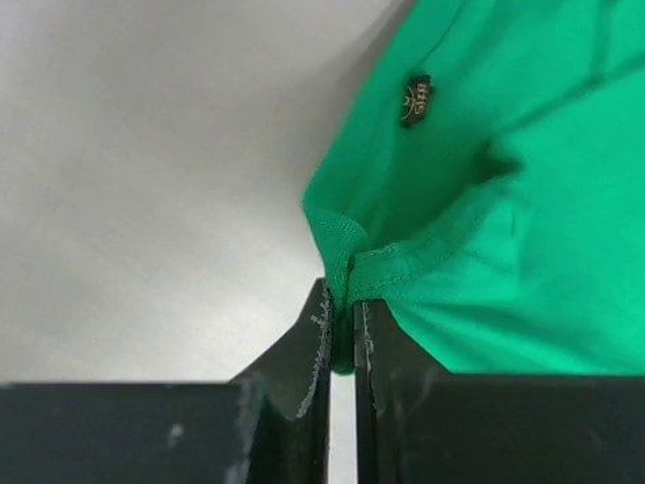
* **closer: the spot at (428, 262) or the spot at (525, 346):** spot at (428, 262)
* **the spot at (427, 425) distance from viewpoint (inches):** 1.4
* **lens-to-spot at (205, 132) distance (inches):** 6.9
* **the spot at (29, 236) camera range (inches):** 7.1
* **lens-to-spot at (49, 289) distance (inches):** 7.5
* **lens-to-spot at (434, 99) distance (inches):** 7.0
